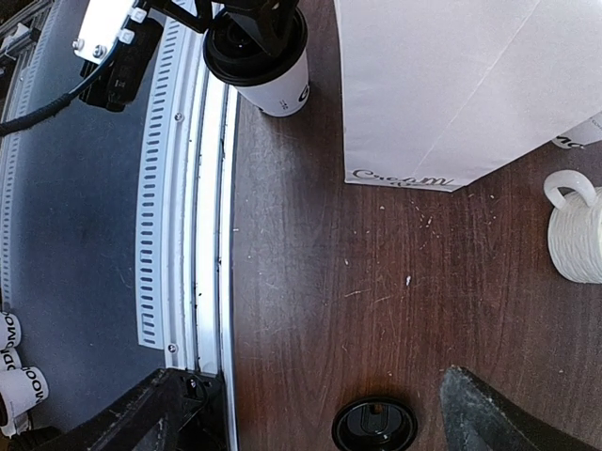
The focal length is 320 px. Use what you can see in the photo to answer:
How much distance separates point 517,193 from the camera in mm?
287

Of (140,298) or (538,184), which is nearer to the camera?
(538,184)

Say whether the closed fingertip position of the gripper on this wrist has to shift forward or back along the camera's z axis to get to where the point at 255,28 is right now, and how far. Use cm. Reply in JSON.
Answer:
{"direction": "forward", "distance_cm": 6.1}

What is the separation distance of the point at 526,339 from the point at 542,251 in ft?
0.32

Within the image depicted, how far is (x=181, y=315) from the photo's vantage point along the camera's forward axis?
332 mm

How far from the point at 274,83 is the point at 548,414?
47.1 centimetres

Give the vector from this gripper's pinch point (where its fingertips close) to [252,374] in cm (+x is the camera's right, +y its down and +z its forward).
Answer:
(-6.0, 11.1, 22.8)

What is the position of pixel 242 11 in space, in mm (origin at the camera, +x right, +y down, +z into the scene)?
(-32, -107, 135)

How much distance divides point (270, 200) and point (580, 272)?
33.0cm

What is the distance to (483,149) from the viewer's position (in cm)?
16.8

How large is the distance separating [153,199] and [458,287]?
351mm

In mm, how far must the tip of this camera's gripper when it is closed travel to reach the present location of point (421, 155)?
164

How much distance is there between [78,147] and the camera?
37.6 cm

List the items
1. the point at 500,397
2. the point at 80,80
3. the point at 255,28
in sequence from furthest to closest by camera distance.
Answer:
1. the point at 80,80
2. the point at 255,28
3. the point at 500,397

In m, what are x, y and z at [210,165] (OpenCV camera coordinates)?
(-0.106, -0.064, 0.341)

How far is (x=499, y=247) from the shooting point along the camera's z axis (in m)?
0.29

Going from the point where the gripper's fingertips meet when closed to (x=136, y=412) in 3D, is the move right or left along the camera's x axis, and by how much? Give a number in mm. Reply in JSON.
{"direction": "left", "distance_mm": 47}

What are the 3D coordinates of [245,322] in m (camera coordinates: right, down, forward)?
(-0.065, 0.106, 0.324)

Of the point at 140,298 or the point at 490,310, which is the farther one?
the point at 140,298

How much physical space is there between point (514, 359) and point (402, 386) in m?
0.13

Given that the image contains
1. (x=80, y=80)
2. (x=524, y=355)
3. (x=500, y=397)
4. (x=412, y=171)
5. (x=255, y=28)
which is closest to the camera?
(x=500, y=397)

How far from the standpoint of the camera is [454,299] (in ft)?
0.96

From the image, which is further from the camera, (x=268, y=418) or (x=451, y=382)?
(x=268, y=418)

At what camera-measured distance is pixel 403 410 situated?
0.27 meters

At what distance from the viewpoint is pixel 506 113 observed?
0.12m

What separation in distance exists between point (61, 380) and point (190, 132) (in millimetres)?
442

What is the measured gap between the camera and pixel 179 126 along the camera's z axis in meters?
0.35
